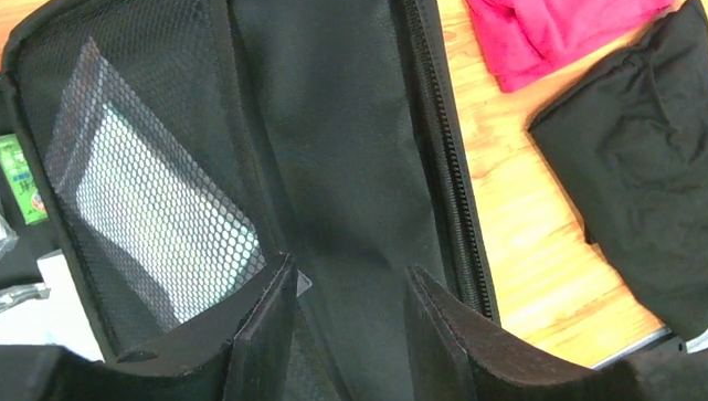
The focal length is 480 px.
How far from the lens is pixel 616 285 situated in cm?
51.7

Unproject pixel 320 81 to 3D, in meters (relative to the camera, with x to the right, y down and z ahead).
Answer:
(-0.011, -0.038, 0.155)

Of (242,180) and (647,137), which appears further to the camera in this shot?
(647,137)

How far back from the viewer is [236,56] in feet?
0.509

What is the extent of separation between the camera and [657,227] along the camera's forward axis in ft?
1.596

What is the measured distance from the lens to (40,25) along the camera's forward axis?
201 millimetres

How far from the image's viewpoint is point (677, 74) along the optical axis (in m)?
0.466

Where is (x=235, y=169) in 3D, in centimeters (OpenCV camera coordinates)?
(-4.3, -1.1, 17.2)

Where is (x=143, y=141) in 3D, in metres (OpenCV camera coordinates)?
(-0.084, -0.023, 0.190)

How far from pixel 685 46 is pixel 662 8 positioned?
1.74 inches

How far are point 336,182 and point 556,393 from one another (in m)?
0.126

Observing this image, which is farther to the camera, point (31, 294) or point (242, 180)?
point (31, 294)

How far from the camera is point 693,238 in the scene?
50.6 cm

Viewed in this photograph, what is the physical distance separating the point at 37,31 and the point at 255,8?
0.117 metres

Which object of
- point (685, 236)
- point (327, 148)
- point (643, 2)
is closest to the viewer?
point (327, 148)

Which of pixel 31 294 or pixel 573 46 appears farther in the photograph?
pixel 573 46

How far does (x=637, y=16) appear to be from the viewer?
0.473m

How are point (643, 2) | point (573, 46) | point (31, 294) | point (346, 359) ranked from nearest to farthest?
point (346, 359), point (31, 294), point (573, 46), point (643, 2)

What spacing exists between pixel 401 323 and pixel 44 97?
0.611 feet

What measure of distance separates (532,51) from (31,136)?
386 millimetres

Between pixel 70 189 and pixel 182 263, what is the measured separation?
0.237ft

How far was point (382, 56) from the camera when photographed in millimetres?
144

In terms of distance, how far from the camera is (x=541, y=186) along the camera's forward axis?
1.537 ft
